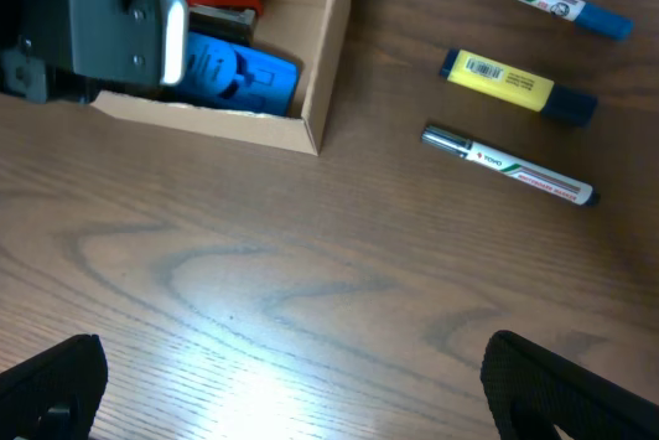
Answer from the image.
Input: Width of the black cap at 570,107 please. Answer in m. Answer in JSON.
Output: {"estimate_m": 0.023}
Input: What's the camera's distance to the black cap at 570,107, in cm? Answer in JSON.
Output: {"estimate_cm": 30.1}
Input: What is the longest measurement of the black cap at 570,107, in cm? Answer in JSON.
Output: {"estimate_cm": 3.2}
